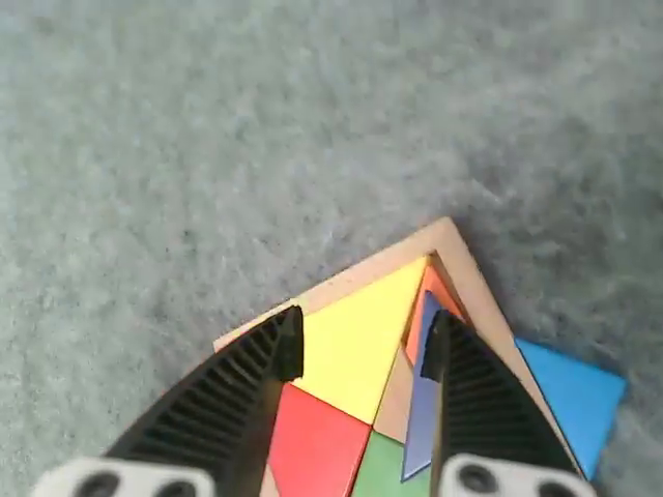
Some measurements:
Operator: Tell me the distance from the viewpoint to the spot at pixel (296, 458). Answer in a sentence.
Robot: The depth of the spot at pixel (296, 458) is 196 millimeters.
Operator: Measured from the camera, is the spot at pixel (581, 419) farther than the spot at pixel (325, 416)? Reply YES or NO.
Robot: NO
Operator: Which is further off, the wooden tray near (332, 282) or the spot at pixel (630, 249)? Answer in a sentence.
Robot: From the camera's viewpoint, the farther of the wooden tray near (332, 282) and the spot at pixel (630, 249) is the wooden tray near (332, 282).
